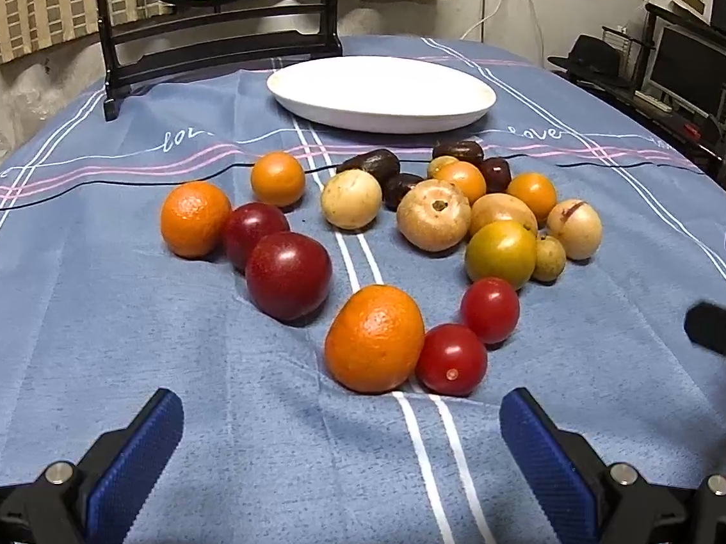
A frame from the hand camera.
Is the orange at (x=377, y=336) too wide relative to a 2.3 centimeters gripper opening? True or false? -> True.
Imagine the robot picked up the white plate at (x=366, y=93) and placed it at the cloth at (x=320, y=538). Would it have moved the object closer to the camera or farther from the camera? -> Closer.
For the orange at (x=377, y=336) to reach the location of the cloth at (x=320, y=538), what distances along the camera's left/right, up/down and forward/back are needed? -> 2.1 centimeters to the left, 6.9 centimeters down, 2.8 centimeters back.
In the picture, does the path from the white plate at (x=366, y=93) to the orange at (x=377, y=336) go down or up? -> Down.
